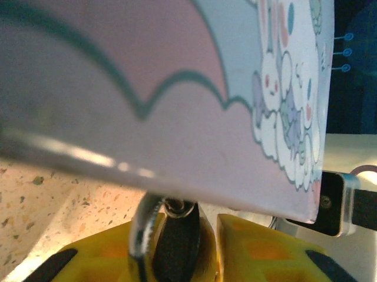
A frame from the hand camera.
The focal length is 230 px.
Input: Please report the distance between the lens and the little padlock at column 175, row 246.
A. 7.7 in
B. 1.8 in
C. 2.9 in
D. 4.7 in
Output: C
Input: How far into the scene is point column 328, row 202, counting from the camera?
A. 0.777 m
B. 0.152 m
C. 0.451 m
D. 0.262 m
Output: B
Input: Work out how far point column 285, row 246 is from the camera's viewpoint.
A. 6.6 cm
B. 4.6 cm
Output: A
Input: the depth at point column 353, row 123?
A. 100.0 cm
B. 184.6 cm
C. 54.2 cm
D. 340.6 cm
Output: C
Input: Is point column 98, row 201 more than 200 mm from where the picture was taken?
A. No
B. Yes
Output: A
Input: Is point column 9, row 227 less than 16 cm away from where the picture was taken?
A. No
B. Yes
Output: B
